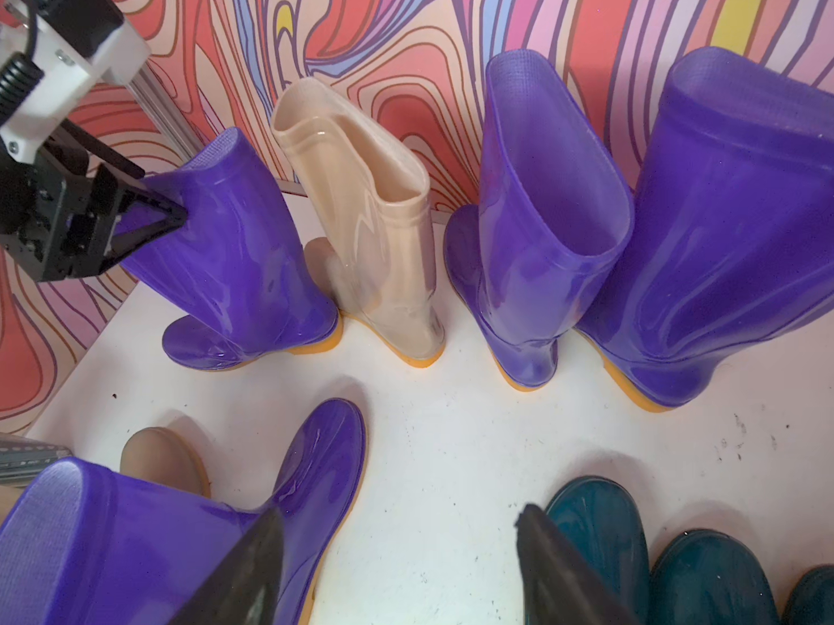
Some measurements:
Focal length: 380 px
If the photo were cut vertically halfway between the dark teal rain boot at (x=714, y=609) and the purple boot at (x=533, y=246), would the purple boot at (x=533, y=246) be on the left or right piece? Left.
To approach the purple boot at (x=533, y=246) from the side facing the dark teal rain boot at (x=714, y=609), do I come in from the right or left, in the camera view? Right.
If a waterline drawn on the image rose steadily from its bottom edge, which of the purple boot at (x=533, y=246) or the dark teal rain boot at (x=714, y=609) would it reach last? The purple boot.
